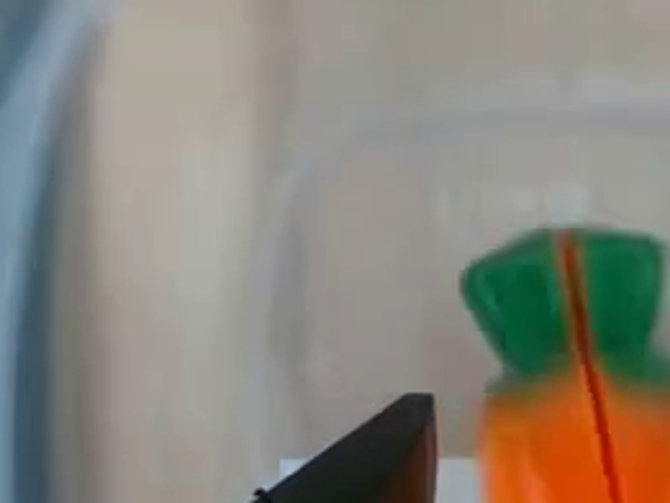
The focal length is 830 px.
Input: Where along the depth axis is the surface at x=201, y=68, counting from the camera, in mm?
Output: The camera is 189 millimeters from the surface at x=201, y=68.
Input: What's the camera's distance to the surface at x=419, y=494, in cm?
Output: About 8.9 centimeters.
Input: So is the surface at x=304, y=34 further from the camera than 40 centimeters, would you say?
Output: Nope.
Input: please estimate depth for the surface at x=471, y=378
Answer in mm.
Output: 159 millimeters.
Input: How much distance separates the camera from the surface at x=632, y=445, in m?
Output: 0.108 meters, roughly.
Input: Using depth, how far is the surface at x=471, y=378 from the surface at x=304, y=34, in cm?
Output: It comes to 8.0 centimeters.
